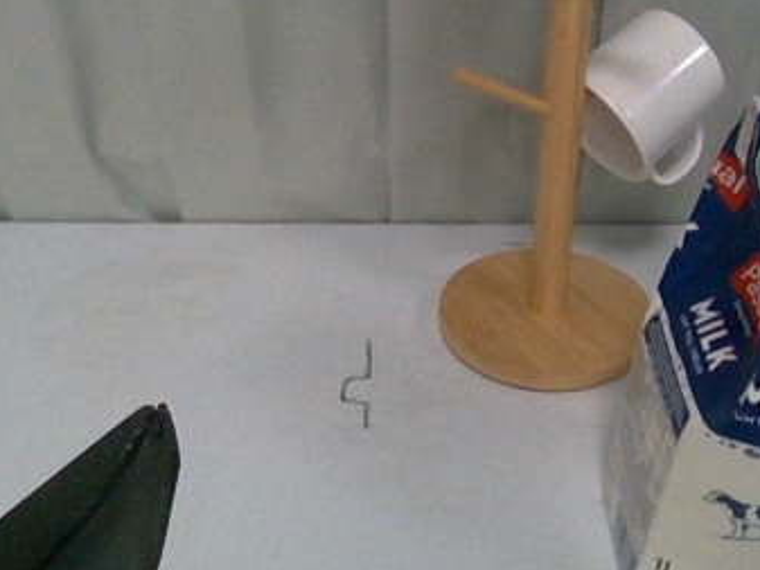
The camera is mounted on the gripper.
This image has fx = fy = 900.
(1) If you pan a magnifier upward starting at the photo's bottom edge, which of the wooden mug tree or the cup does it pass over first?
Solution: the wooden mug tree
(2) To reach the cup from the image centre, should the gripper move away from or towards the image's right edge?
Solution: towards
